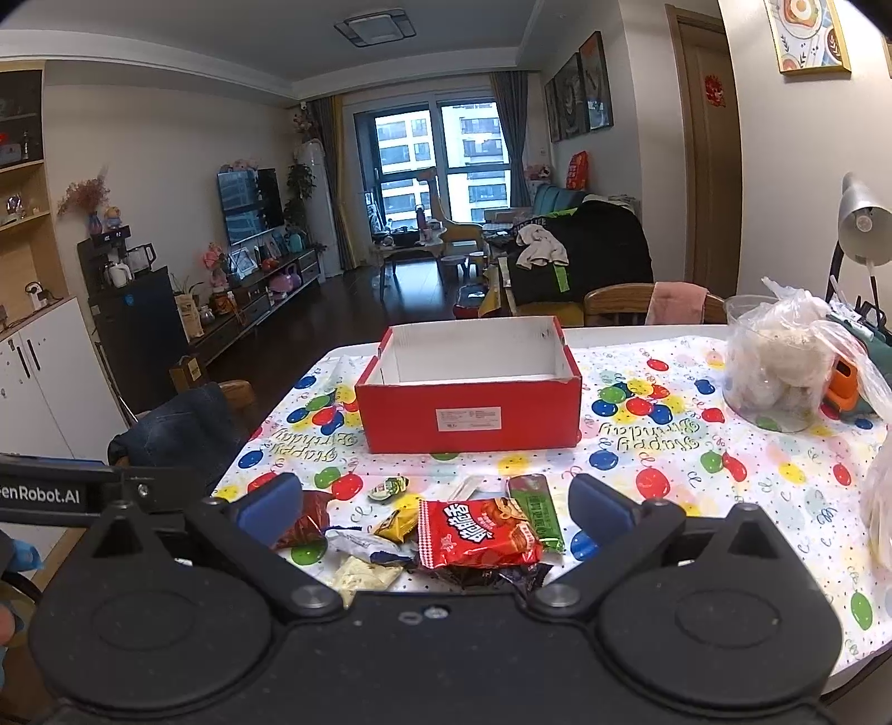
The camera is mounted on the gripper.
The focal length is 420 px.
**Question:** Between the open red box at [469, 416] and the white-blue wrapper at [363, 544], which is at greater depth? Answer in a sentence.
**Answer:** That would be the open red box.

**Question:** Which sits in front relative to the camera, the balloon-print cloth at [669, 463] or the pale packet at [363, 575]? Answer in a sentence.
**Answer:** That's the pale packet.

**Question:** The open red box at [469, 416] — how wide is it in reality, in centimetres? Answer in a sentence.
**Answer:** I'd put it at 27.8 cm.

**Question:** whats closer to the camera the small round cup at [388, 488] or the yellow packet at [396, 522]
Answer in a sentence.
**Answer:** That would be the yellow packet.

